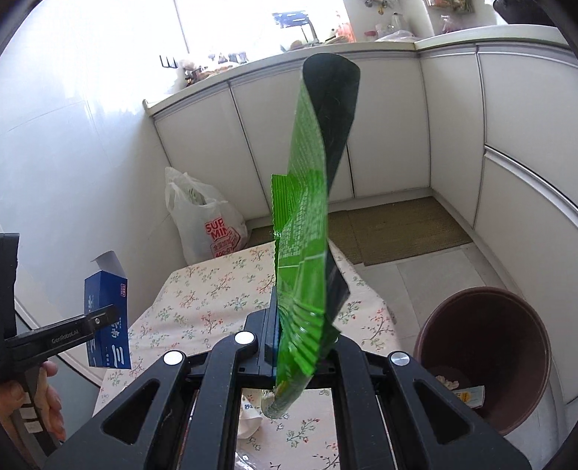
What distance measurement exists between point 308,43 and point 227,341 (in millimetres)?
1389

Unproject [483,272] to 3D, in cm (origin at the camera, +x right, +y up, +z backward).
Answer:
(69.3, -13.0, -58.6)

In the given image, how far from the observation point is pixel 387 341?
0.994ft

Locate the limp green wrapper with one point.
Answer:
(306, 232)

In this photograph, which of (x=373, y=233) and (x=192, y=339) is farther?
(x=373, y=233)

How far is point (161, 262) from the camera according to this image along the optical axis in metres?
0.82

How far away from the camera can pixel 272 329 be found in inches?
3.40

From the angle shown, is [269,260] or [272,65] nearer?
[269,260]

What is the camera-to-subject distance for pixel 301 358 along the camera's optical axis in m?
0.06

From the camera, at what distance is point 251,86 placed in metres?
0.76

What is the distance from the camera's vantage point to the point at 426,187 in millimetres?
988

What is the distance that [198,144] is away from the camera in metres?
0.90

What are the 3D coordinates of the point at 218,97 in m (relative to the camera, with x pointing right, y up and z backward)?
(-0.288, 0.567, -0.783)

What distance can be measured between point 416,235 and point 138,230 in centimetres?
108.9

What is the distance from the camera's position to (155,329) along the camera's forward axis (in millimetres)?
437

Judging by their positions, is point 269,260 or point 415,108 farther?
point 415,108

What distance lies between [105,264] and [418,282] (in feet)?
2.63

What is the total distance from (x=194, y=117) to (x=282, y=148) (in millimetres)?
415
